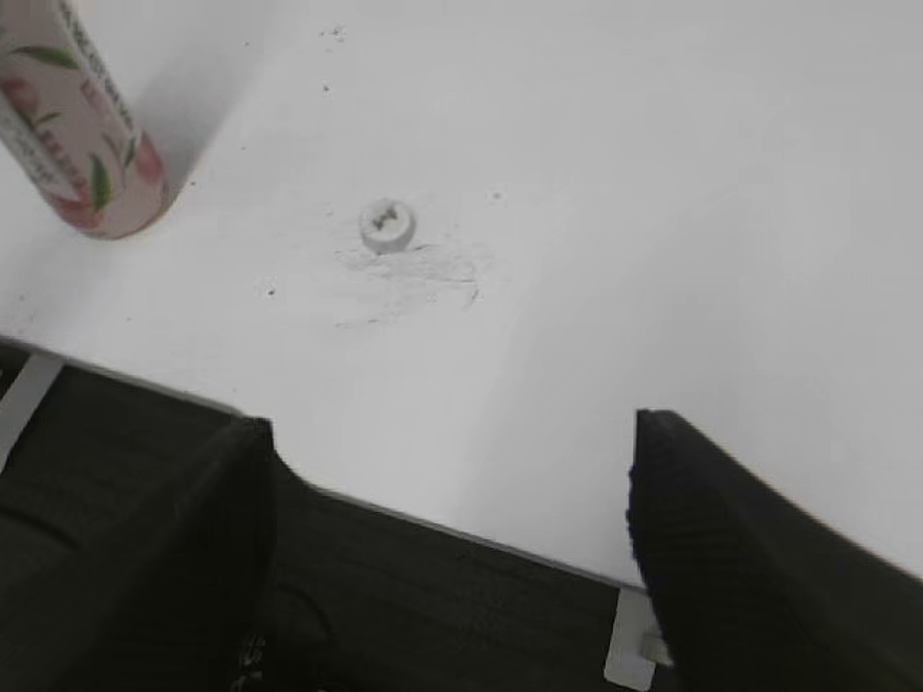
Relative to the gripper, the bottle is on the left.
The along-axis distance from the fingertips to the bottle works out to 257 millimeters.
